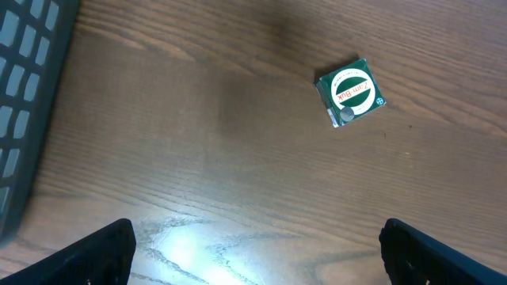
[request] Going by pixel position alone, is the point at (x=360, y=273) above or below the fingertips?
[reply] The point at (x=360, y=273) appears below the fingertips in the picture.
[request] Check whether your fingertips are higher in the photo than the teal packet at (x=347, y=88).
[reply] No.
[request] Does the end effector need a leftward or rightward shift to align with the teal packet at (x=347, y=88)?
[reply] Right, as far as I can tell.
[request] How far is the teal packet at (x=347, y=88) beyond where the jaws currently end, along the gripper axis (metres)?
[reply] 0.233 m forward.
